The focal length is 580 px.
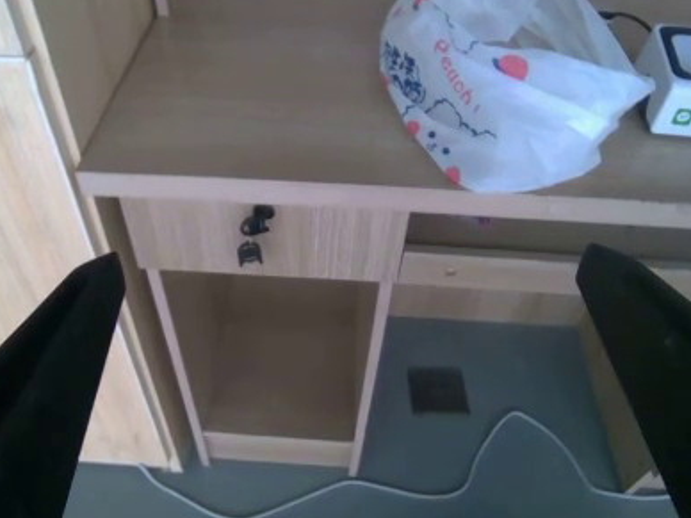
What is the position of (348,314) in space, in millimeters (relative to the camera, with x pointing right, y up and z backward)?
(4, -107, -1121)

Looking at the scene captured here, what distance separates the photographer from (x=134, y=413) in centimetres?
81.9

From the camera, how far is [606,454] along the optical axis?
1.110m

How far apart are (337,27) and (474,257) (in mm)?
330

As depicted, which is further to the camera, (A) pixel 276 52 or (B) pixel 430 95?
(A) pixel 276 52

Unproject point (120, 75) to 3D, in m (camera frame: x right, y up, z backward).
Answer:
(-0.242, 0.196, -0.625)

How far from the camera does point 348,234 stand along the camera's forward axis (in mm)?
599

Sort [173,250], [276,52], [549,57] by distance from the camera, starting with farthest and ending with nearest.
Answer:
[276,52] > [173,250] > [549,57]

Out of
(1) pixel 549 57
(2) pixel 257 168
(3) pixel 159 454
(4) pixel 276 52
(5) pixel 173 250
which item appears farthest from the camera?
(3) pixel 159 454

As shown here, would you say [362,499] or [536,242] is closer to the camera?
[536,242]

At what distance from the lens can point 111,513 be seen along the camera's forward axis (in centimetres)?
94.4

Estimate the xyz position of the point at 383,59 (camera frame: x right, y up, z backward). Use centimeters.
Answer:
(3.9, 20.5, -62.9)

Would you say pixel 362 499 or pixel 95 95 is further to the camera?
pixel 362 499

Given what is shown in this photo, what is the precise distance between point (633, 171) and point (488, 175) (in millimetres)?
156

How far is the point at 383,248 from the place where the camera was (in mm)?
616

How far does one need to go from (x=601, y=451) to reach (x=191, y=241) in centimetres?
89.6

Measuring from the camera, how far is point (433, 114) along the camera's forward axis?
0.563 metres

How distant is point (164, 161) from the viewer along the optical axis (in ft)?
1.783

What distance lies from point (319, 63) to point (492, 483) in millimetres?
785

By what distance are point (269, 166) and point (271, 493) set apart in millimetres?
672

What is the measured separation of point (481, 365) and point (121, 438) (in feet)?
2.332

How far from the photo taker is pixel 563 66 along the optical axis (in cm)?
50.2

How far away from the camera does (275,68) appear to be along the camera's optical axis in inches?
26.07
